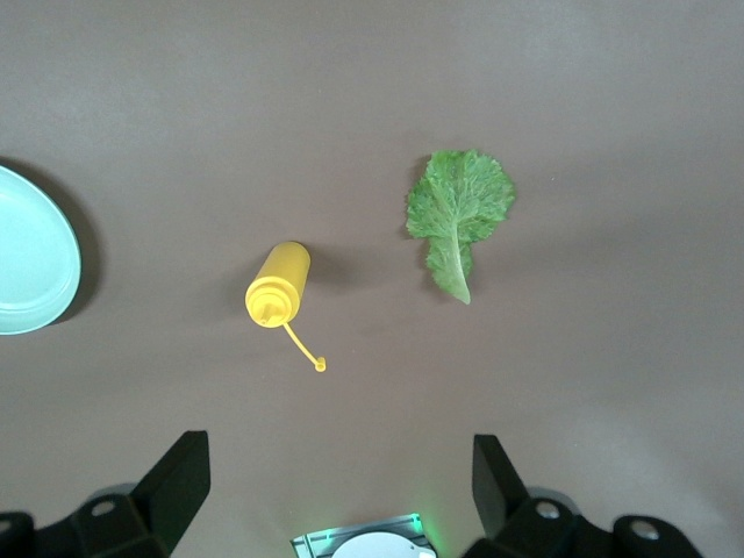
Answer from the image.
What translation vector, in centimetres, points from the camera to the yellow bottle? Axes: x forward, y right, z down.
(38.6, -8.6, 0.9)
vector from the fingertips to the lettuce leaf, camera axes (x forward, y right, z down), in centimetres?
(33.1, 10.8, -15.5)
